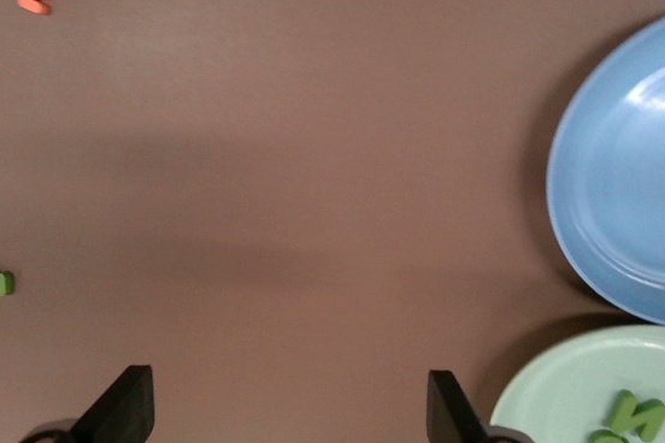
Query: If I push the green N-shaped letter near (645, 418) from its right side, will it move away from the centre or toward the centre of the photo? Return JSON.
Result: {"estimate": "toward the centre"}
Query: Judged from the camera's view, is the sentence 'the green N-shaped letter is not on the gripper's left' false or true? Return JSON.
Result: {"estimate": "true"}
